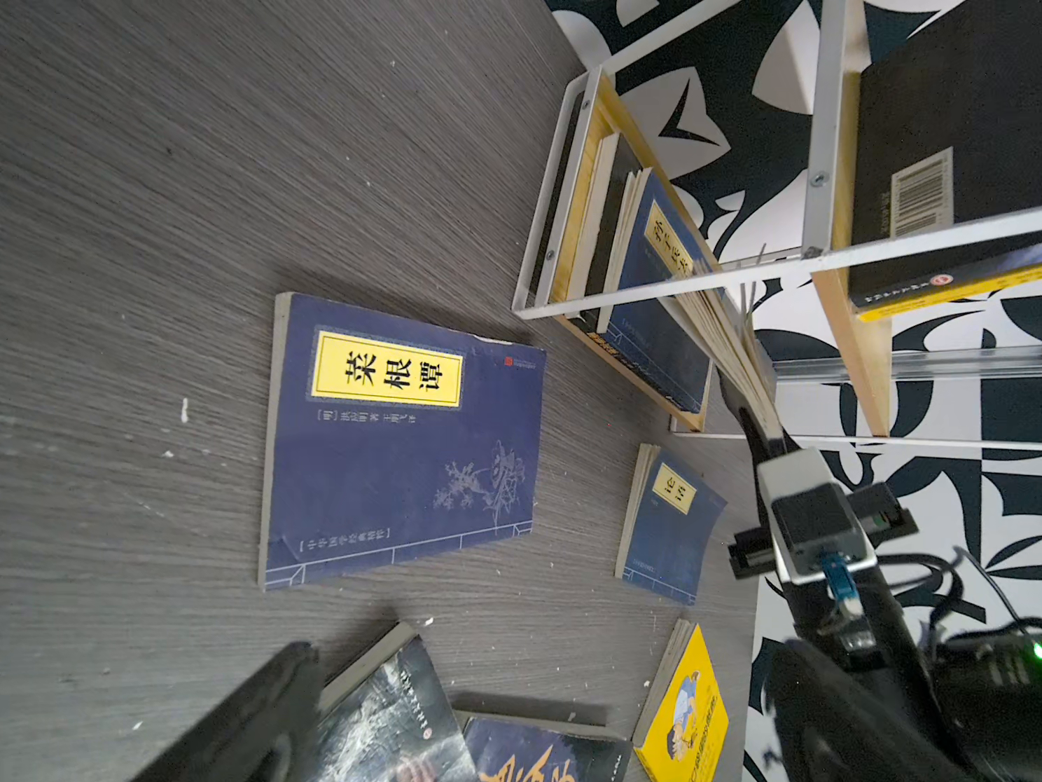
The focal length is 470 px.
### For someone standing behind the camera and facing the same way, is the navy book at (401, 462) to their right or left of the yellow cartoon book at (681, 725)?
left

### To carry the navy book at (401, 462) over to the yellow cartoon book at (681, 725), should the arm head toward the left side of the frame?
no

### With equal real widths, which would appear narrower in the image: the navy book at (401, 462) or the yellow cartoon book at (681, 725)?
the yellow cartoon book

